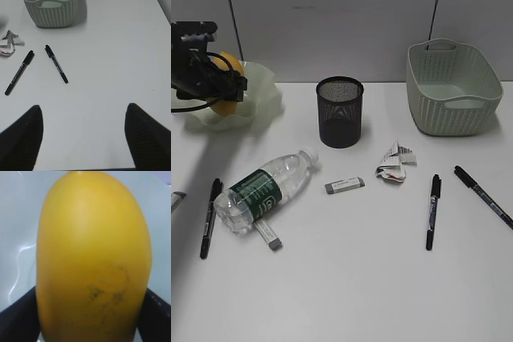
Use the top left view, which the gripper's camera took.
Along the approach vector, what's the offset from the TCP to the green basket at pixel 51,12? Tell me briefly.
41.6 cm more.
How far sideways must you move the gripper to be aligned with the green basket at pixel 51,12? Tell me briefly.
About 8.0 cm left.
Quick check: fingertips to the waste paper at pixel 5,45, along the approach axis, how far? Tell me briefly.
Estimated 36.5 cm.
